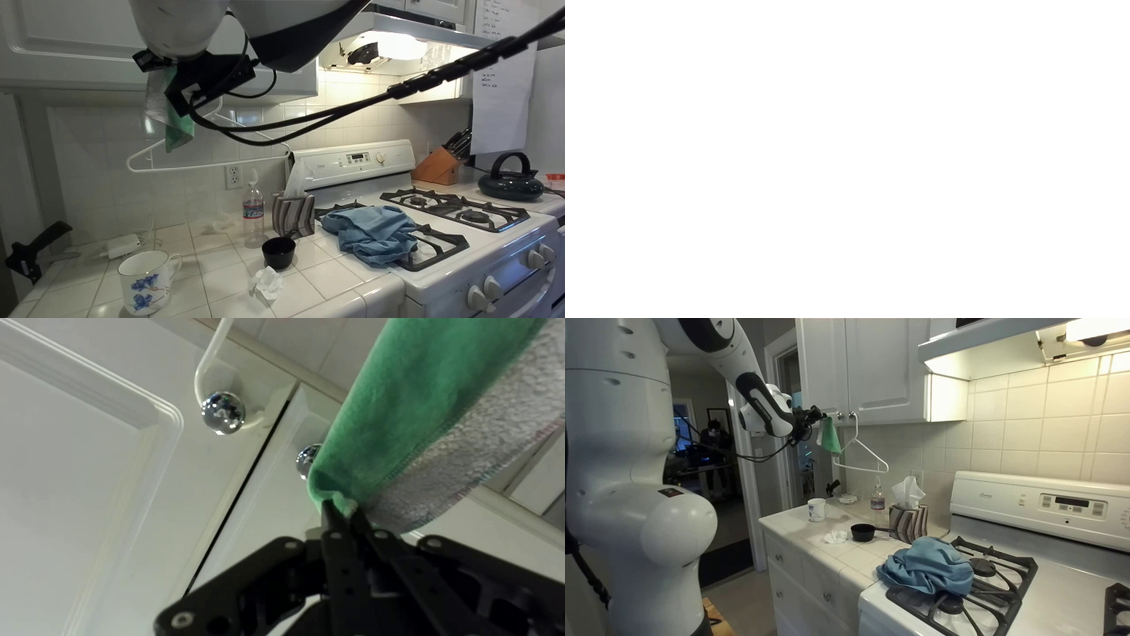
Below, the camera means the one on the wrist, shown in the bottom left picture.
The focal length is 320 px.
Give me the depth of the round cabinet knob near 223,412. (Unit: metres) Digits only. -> 0.235
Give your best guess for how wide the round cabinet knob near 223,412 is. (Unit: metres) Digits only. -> 0.031
